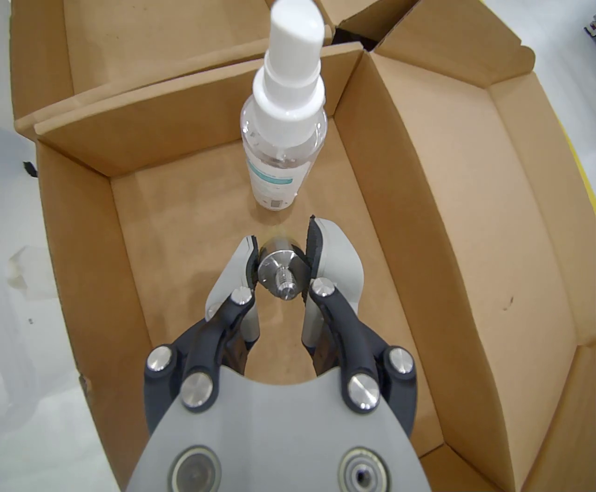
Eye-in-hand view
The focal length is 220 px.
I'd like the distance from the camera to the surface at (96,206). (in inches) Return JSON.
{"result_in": 6.1}
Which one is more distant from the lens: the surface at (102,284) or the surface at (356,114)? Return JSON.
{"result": "surface at (356,114)"}
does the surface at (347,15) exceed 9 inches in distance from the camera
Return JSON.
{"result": false}
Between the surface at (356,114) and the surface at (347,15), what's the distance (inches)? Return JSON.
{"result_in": 2.6}
